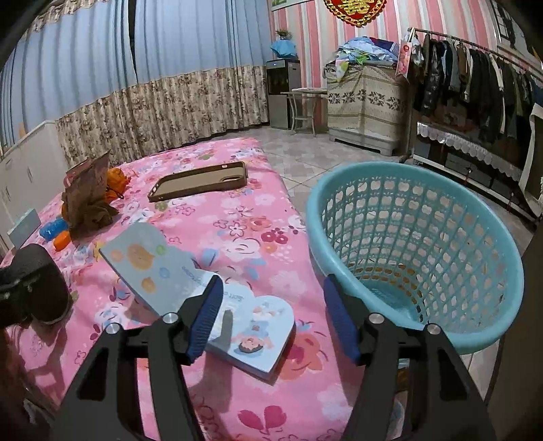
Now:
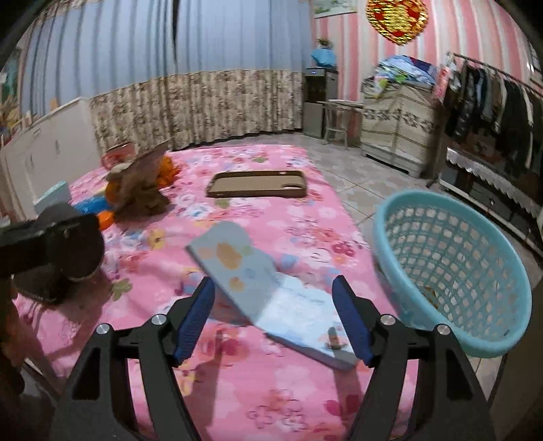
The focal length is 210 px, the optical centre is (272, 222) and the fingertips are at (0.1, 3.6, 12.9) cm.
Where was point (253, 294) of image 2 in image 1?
[166, 294]
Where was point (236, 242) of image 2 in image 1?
[149, 242]
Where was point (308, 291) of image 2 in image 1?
[228, 286]
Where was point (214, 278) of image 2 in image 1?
[125, 281]
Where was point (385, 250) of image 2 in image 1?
[314, 231]
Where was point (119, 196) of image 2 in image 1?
[68, 214]
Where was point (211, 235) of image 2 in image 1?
[123, 238]
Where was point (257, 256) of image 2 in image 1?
[174, 254]
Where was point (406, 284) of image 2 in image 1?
[338, 271]
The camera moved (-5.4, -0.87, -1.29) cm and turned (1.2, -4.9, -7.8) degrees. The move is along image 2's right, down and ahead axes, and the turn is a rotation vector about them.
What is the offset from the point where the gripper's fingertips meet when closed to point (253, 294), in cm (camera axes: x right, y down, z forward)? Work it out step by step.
Same point in image 1: (166, 294)
Lens distortion: too large to triangulate
Depth by eye ≈ 14.2 cm
Right of the camera ≈ -1.4 cm
Down from the camera ≈ 5.1 cm
From the fingertips = (right, down, depth) − fingertips = (-1.4, 5.1, 14.2) − (0.1, 3.6, 12.9) = (-1.5, 1.5, 1.3) cm
Between the fingers? maybe
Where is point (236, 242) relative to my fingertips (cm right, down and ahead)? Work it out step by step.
Same point in image 1: (149, 242)
Lens distortion: too large to triangulate
Depth by eye ≈ 15.3 cm
Right of the camera = (x − centre x) × depth / focal length = (236 − 272) × 15.3 / 210 = -2.6 cm
Down from the camera = (y − centre y) × depth / focal length = (242 − 222) × 15.3 / 210 = 1.5 cm
From the fingertips = (right, down, depth) − fingertips = (-2.6, 1.5, 15.3) − (0.1, 3.6, 12.9) = (-2.7, -2.1, 2.4) cm
Between the fingers? no
